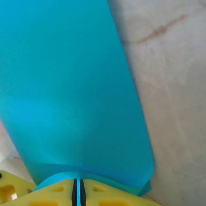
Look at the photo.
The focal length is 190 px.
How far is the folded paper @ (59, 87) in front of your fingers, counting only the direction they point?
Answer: 0.8 cm.
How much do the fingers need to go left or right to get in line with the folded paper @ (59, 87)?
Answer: Left 0.8 cm.
